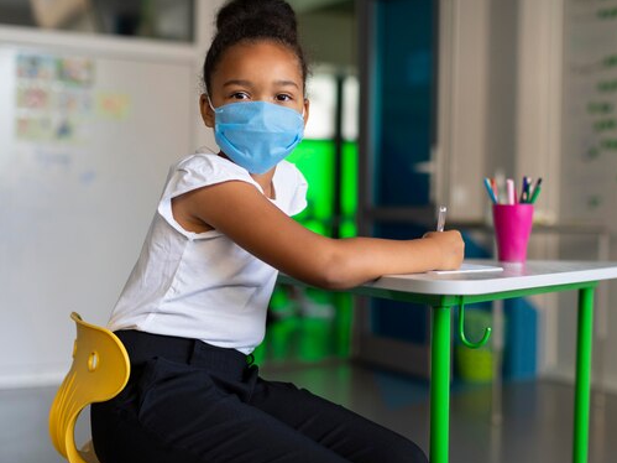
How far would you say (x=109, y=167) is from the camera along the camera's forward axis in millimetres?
3971

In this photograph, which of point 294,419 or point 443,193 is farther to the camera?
point 443,193

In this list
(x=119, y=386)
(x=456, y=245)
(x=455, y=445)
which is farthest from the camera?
(x=455, y=445)

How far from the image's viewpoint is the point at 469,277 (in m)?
1.32

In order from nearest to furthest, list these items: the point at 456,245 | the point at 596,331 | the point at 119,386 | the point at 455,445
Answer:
the point at 119,386 < the point at 456,245 < the point at 455,445 < the point at 596,331

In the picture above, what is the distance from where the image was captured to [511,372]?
403 cm

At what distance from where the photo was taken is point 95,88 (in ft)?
12.8

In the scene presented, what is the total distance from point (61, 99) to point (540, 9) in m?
2.30

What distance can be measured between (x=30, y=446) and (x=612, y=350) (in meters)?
2.46

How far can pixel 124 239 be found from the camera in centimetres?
401

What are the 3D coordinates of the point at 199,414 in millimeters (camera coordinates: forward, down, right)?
(1150, 250, -149)

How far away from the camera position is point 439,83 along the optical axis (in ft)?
13.1

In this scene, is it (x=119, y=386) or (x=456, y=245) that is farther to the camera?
(x=456, y=245)

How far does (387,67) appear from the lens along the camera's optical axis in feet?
14.5

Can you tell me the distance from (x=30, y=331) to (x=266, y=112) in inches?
111

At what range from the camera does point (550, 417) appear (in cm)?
321

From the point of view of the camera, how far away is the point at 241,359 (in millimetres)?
1331

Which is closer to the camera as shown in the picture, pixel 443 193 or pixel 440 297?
pixel 440 297

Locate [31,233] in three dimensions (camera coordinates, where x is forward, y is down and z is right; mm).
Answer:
(3819, 8, -1254)

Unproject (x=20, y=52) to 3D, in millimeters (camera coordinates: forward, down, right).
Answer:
(3765, -797, -1285)

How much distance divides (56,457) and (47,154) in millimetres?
1648

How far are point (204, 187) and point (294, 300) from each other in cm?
532

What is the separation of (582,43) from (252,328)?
10.00 ft
